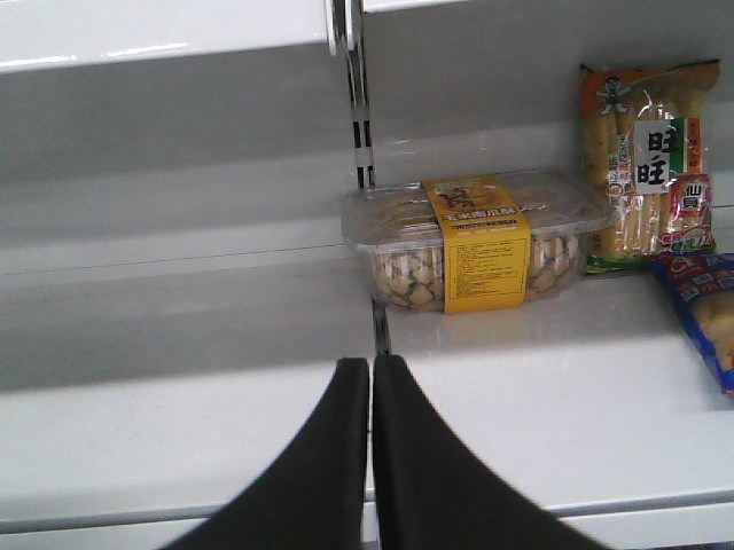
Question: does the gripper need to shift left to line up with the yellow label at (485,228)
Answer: nope

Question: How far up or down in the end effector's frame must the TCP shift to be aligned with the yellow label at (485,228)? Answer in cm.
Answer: down by 7.6

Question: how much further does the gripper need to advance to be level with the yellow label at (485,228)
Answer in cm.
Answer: 35.1

